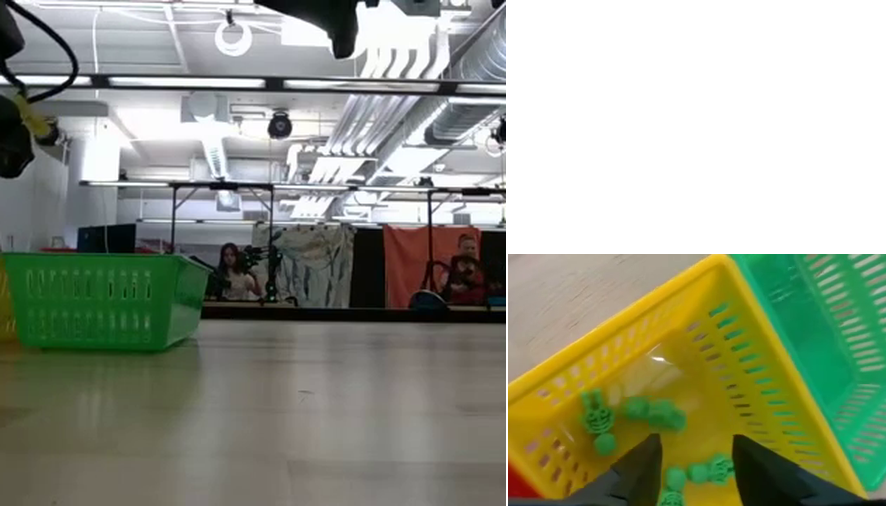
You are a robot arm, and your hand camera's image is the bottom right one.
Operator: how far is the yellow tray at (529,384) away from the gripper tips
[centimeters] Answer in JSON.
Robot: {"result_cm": 6.7}
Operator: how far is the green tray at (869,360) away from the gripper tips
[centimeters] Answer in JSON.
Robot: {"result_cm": 17.3}
